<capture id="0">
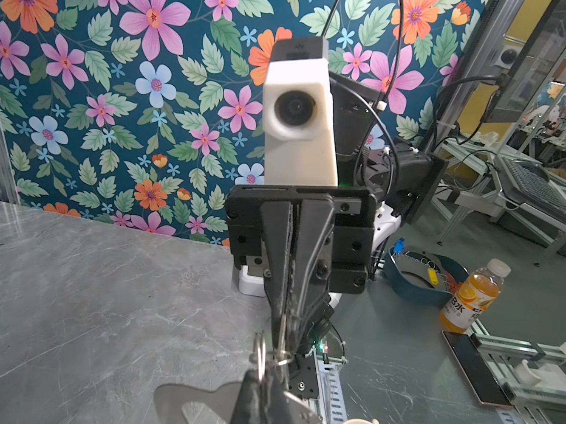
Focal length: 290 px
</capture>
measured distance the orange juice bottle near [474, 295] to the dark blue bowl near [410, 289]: 13.9 centimetres
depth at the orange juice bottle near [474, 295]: 69.3 centimetres
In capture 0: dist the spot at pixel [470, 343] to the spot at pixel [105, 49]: 105.2 centimetres
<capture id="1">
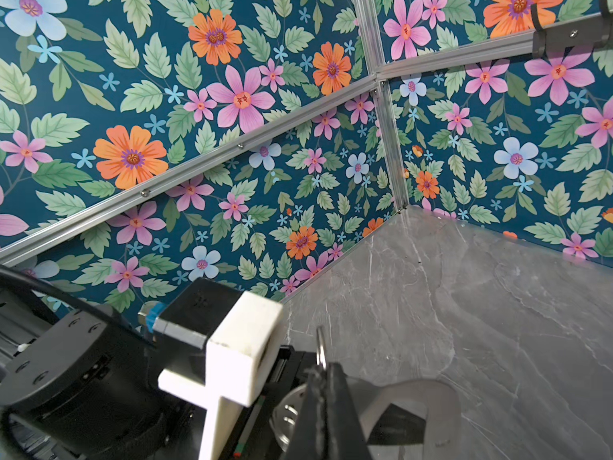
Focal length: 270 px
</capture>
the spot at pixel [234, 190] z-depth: 67.6 centimetres
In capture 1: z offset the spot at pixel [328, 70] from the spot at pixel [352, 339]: 12.4 centimetres
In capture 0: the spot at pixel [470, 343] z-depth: 72.5 centimetres
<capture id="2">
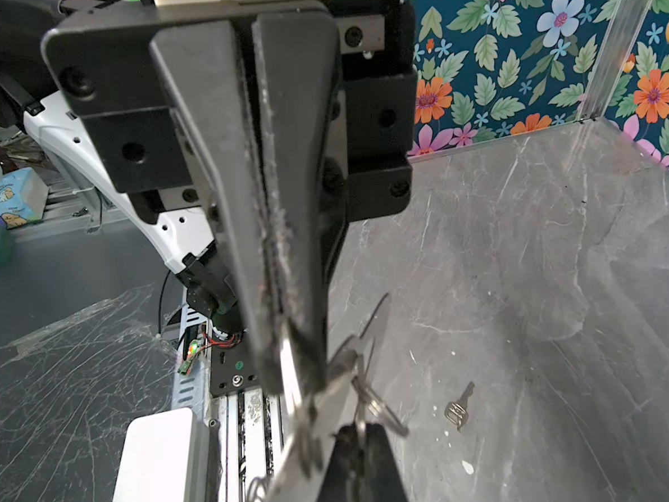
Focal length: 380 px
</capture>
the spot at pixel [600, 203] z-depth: 59.8 centimetres
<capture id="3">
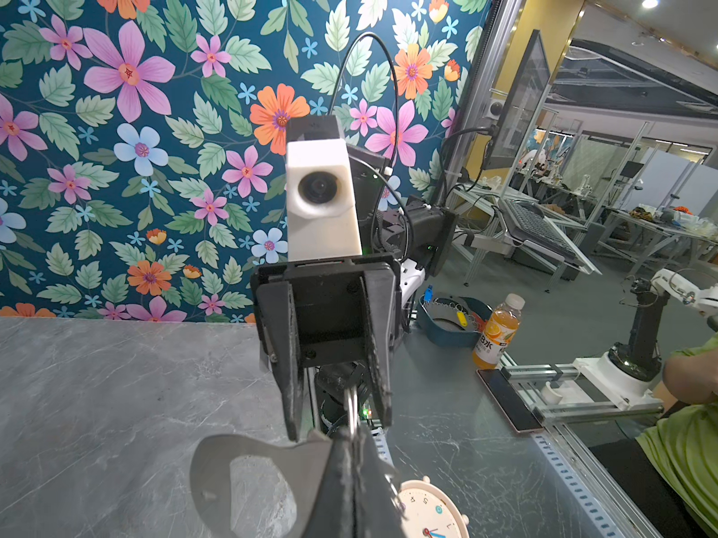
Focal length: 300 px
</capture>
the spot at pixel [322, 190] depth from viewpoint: 16.5 centimetres
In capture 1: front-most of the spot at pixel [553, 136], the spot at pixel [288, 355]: the spot at pixel [288, 355]
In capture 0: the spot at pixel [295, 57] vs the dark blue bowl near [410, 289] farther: the dark blue bowl near [410, 289]
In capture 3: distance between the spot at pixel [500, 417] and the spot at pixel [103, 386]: 78.8 centimetres
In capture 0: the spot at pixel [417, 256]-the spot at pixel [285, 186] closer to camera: the spot at pixel [285, 186]
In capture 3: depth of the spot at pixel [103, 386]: 51.7 centimetres
